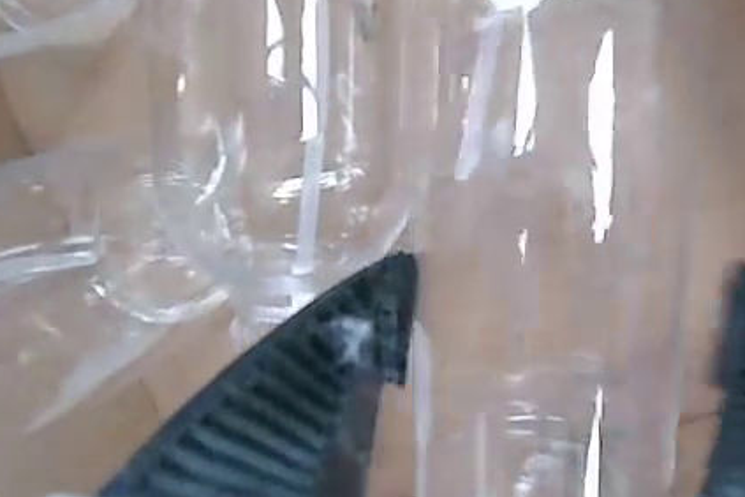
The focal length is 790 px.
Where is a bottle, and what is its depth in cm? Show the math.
Pixel: (567, 16)
Edge pixels: (433, 155), (688, 160)
Span in the image = √((688 - 433)² + (160 - 155)²) = 255 px
True span ≈ 4.5 cm
Depth = focal length · true span / span in the image = 790 · 4.5 / 255 = 13.9 cm
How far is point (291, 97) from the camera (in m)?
0.148
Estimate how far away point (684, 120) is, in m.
0.136
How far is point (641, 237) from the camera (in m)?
0.138
